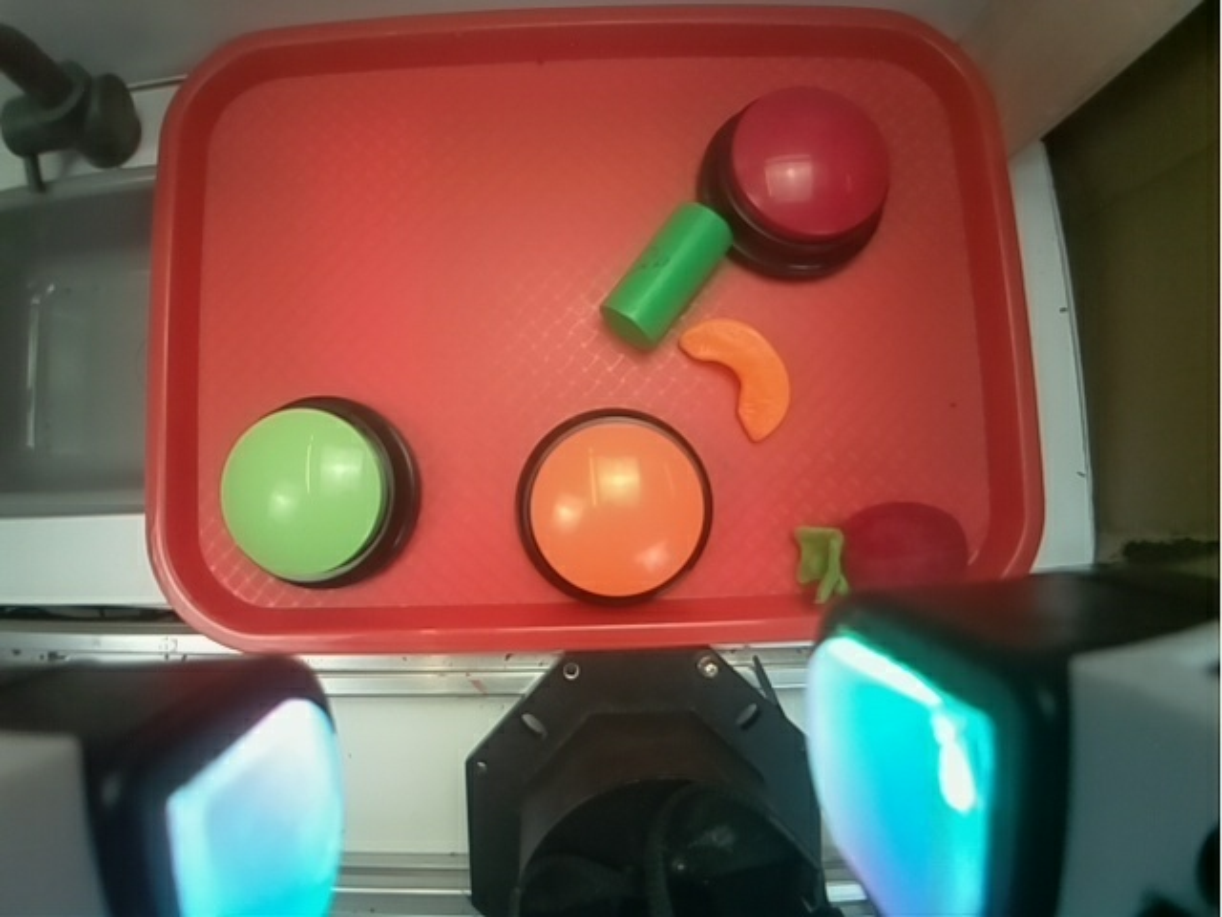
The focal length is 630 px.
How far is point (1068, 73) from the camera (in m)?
0.247
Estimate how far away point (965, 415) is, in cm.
29.8
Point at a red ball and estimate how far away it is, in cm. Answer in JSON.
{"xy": [909, 543], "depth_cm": 26.8}
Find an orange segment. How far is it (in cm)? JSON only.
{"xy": [743, 373], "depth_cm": 28.6}
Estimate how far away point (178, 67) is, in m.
0.316
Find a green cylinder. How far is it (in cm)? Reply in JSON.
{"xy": [667, 272], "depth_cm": 27.3}
